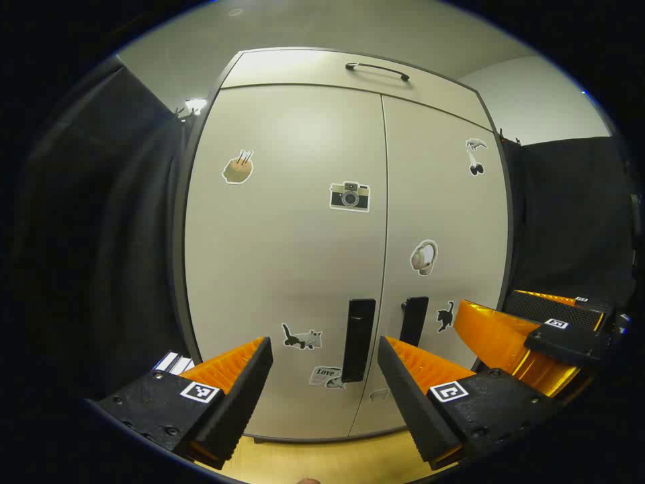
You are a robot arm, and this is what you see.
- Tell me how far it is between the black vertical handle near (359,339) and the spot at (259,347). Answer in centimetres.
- 14.1 centimetres
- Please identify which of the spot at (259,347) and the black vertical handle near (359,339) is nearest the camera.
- the spot at (259,347)
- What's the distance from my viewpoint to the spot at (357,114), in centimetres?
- 25.0 centimetres
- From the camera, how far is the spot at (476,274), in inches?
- 10.3 inches
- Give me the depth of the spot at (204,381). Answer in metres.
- 0.072 metres
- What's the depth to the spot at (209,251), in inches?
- 9.1 inches
